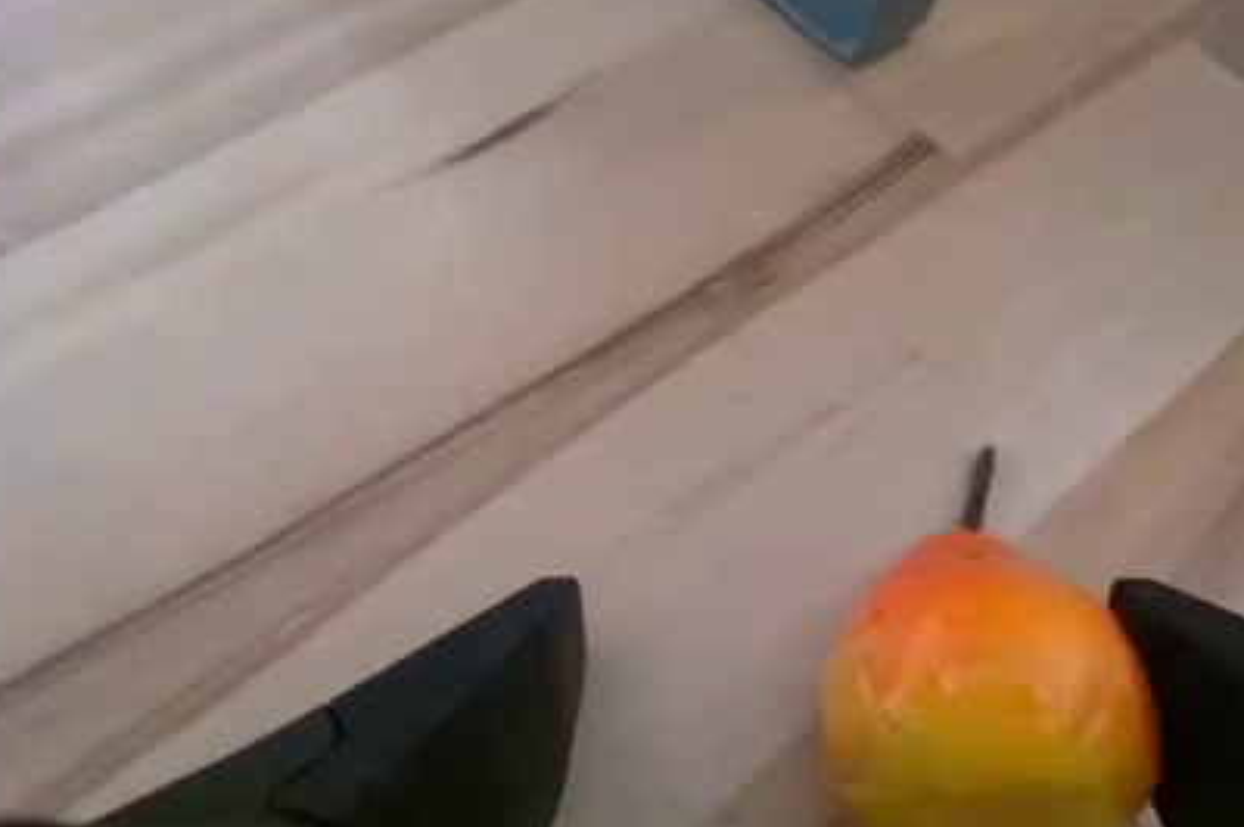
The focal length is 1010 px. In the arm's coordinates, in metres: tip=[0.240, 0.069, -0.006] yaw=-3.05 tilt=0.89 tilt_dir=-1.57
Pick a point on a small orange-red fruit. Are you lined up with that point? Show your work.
Small orange-red fruit: at (990, 704)
Going straight down, the gripper lands at: (854, 634)
Gap right in the picture ≈ 0.008 m
Gap up in the picture ≈ -0.014 m
Picture right, in the arm's axes = (cos(yaw), sin(yaw)) = (cos(-3.05), sin(-3.05)) = (-0.996, -0.091)
Picture up, in the arm's axes = (-sin(yaw), cos(yaw)) = (0.091, -0.996)
Move = gap right × picture right + gap up × picture up = 0.008 × (-0.996, -0.091) + (-0.014) × (0.091, -0.996) = (-0.009, 0.013) m
New position = tip + move = (0.240, 0.069) + (-0.009, 0.013) = (0.231, 0.082) m
Length of the move = √((-0.009)² + 0.013²) = 0.016 m
Lined up (within 0.02 m)? 0.016 < 0.02, so yes
